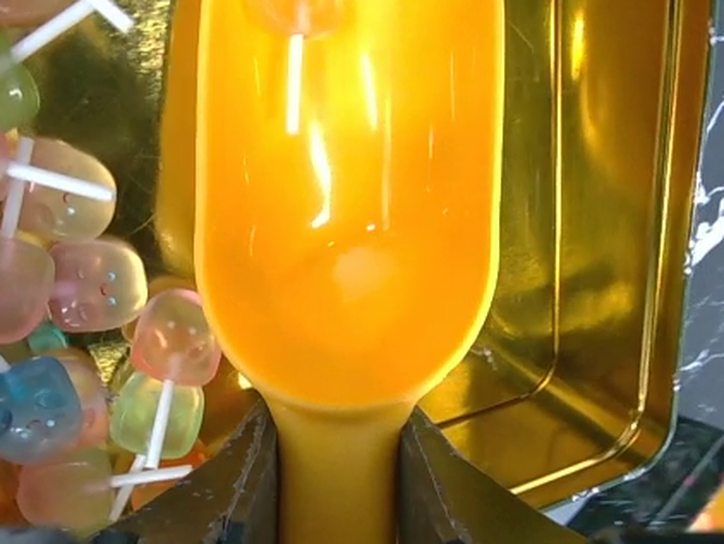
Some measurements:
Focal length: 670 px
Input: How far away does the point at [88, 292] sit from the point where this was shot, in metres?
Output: Estimated at 0.146 metres.
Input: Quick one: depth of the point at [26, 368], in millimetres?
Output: The point at [26, 368] sits about 141 millimetres away.
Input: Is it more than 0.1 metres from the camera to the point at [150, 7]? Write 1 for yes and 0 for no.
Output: 1
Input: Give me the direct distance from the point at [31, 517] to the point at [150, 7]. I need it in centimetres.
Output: ~12.0 centimetres
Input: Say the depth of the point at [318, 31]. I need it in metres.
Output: Somewhere near 0.115 metres.
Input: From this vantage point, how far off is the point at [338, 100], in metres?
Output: Looks like 0.117 metres.
